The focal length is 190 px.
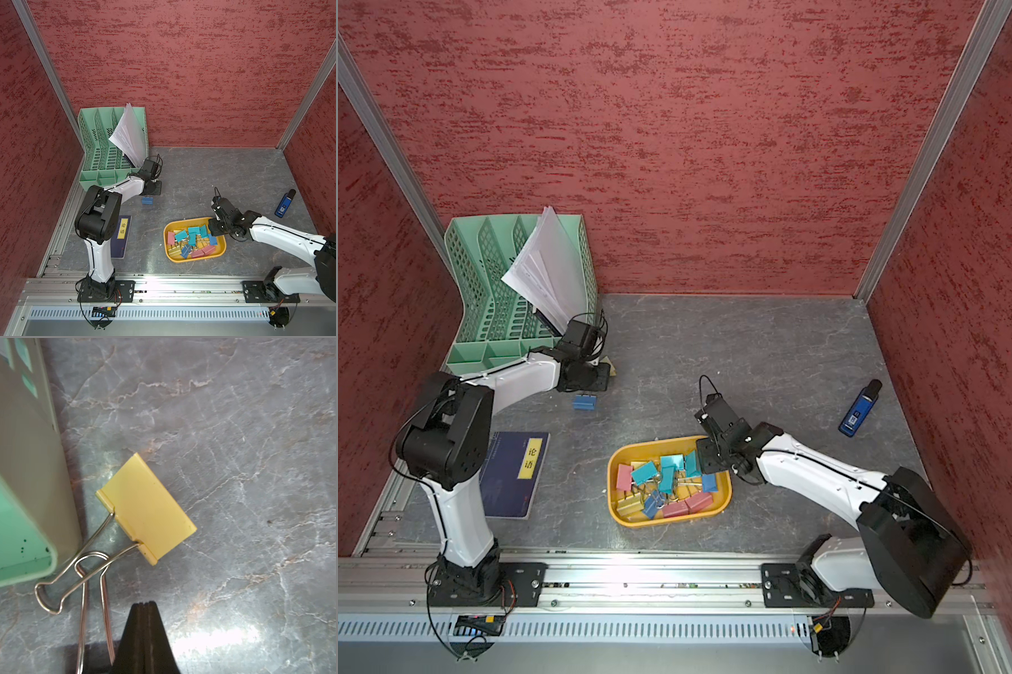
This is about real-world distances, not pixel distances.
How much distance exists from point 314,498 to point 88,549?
158 millimetres

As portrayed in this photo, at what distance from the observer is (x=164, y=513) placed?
0.10 metres

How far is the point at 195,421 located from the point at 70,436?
0.273 ft

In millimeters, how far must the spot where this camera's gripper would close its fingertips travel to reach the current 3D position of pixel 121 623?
36

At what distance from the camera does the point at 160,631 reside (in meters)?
0.07

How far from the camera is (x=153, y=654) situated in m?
0.06

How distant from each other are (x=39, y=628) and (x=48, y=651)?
0.57 inches

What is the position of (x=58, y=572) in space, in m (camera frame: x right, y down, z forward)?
(-0.069, 0.039, 0.110)

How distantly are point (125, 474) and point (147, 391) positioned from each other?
61 millimetres

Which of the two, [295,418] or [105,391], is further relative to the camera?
[295,418]

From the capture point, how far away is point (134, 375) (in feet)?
0.40

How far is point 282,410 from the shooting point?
0.469 feet

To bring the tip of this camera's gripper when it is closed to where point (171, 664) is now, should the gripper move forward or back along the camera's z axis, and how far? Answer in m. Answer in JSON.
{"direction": "back", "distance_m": 0.034}

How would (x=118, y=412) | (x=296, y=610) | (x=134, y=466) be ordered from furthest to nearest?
(x=296, y=610), (x=118, y=412), (x=134, y=466)

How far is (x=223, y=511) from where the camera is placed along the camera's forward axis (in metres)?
0.13

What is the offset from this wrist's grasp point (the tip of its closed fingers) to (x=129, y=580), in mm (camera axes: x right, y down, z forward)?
(-13, -4, 25)

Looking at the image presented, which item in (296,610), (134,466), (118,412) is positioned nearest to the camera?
(134,466)

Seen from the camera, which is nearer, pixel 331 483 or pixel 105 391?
pixel 105 391

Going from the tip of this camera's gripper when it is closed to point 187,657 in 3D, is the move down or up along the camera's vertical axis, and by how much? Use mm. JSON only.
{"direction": "down", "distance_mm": 43}

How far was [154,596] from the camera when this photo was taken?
0.402 feet

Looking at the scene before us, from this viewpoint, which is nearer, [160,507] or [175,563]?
[160,507]

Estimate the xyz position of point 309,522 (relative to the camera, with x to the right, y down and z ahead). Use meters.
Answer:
(0.097, 0.011, 0.145)

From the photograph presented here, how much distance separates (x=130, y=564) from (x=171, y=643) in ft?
0.18

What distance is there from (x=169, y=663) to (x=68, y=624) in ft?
0.27

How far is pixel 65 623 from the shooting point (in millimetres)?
111

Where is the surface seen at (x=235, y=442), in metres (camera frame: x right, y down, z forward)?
(0.045, -0.041, 0.136)

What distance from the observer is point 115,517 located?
0.10 m
